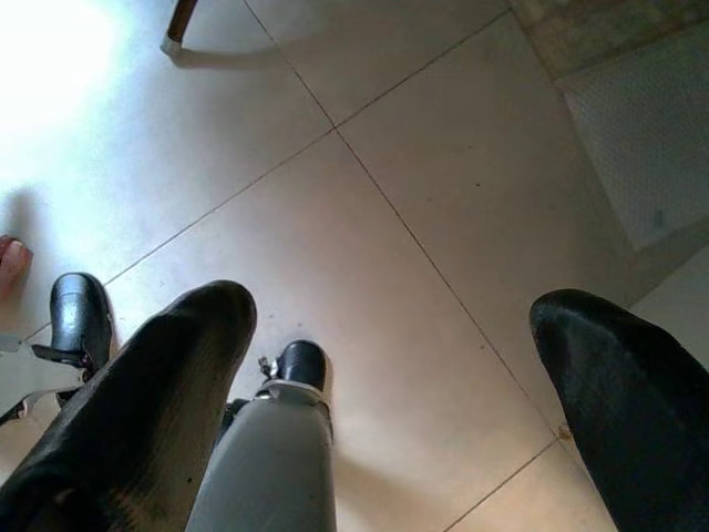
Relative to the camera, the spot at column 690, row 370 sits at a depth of 0.066 m.
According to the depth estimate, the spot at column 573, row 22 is 0.677 m from the camera.
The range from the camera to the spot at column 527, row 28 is 0.669 m.
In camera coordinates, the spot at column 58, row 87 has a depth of 0.609 m.
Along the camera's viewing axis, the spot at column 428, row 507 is 0.655 m out.
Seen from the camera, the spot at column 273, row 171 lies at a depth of 0.633 m.
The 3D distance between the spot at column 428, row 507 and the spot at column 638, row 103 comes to 0.694 m.
